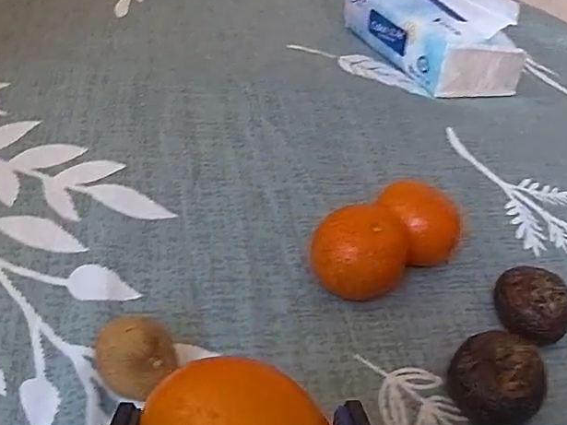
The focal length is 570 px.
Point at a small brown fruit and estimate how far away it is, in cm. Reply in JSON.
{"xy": [135, 348], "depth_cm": 17.5}
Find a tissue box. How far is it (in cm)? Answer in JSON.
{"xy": [401, 18], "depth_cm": 36.9}
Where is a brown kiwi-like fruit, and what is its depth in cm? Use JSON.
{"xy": [499, 377], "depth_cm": 18.7}
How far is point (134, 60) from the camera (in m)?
0.341
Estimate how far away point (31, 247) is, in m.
0.226
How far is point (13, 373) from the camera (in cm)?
18.3
